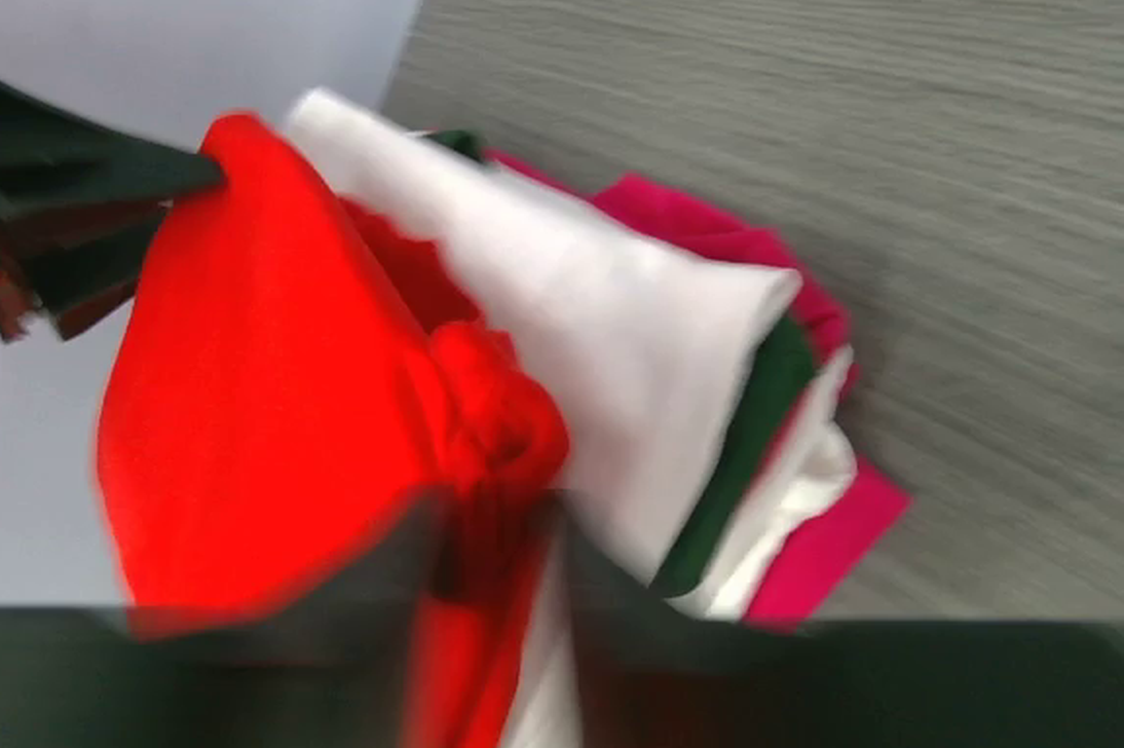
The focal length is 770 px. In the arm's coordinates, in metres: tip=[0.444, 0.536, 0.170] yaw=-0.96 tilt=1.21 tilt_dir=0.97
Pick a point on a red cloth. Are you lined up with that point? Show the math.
Red cloth: pixel (299, 386)
Spot straight below the gripper: (656, 516)
Error right in the picture ~ -0.077 m
Error up in the picture ~ 0.035 m
Picture right, in the arm's axes = (cos(yaw), sin(yaw)) = (cos(-0.96), sin(-0.96)) = (0.574, -0.819)
Picture up, in the arm's axes = (-sin(yaw), cos(yaw)) = (0.819, 0.574)
Move = error right * picture right + error up * picture up = -0.077 * (0.574, -0.819) + 0.035 * (0.819, 0.574) = (-0.016, 0.083) m
Goal = tip + move = (0.444, 0.536) + (-0.016, 0.083) = (0.428, 0.619) m
Distance to move = sqrt((-0.016)**2 + 0.083**2) = 0.085 m
Lined up (within 0.02 m)? 0.085 >= 0.02, so no
